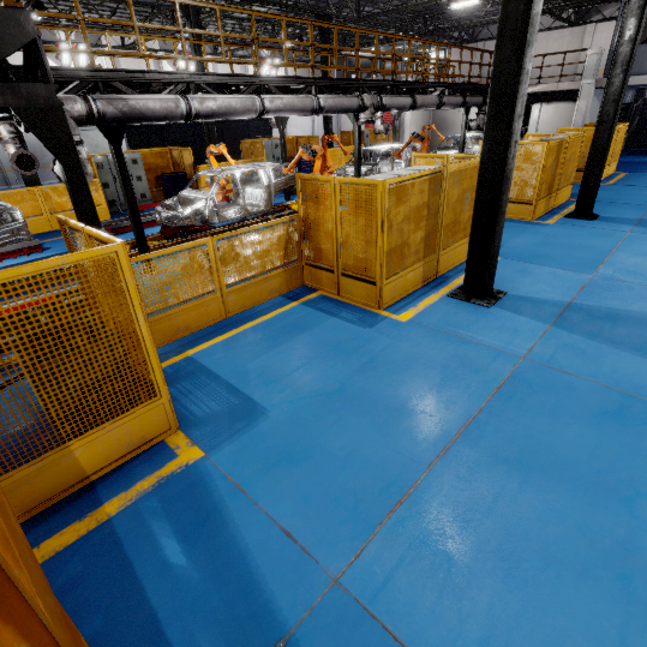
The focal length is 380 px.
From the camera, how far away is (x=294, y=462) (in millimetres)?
4016

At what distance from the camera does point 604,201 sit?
546 inches

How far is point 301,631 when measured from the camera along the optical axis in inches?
106

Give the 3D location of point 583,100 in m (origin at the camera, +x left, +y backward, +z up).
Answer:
(-13.06, -19.14, 11.19)

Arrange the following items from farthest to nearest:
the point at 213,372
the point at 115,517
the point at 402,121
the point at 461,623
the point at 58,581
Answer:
the point at 402,121, the point at 213,372, the point at 115,517, the point at 58,581, the point at 461,623

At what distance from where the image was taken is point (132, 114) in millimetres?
7549

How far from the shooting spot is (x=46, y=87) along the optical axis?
12.7 ft

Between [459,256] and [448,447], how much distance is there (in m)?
5.81

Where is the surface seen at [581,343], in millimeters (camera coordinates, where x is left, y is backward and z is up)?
(-3852, -5726, -304)

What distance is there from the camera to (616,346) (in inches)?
222

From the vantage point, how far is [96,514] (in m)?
3.59

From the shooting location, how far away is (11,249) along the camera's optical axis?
1081cm

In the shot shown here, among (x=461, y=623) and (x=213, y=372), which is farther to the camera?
(x=213, y=372)

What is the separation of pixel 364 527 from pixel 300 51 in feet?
56.2

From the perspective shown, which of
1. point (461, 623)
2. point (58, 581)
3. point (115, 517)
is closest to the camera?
point (461, 623)

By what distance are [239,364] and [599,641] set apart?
15.2 feet

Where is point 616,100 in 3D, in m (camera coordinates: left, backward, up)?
(-7.97, -10.38, 6.07)

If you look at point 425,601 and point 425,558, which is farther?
point 425,558

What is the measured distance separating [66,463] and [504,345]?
18.7 feet

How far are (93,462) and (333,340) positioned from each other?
355 centimetres

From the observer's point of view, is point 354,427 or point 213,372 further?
point 213,372

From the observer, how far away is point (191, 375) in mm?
5494

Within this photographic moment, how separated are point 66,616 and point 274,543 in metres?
1.97
